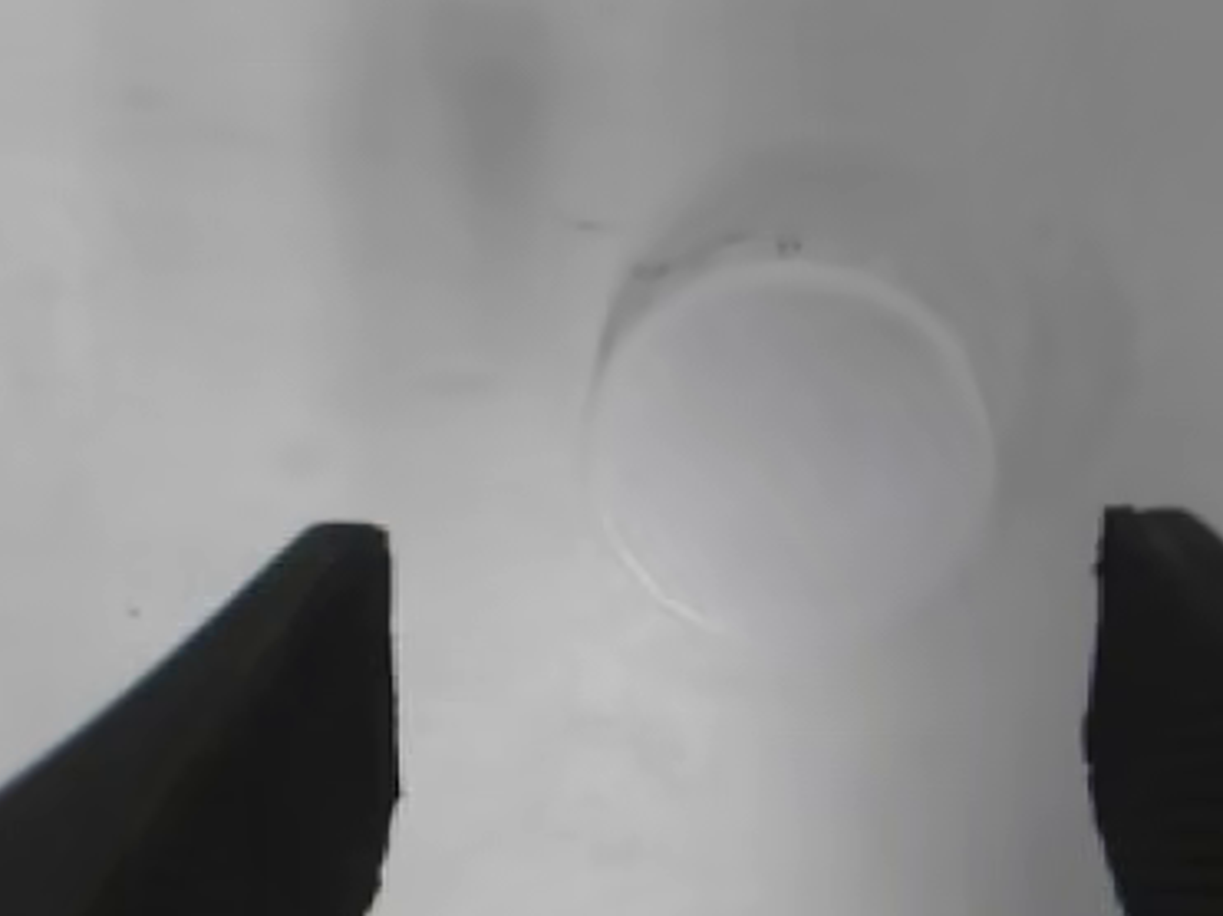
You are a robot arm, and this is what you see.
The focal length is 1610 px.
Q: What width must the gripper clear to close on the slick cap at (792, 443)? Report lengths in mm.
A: Around 41 mm across.
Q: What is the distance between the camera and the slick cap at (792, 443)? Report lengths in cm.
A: 15.9 cm or so.
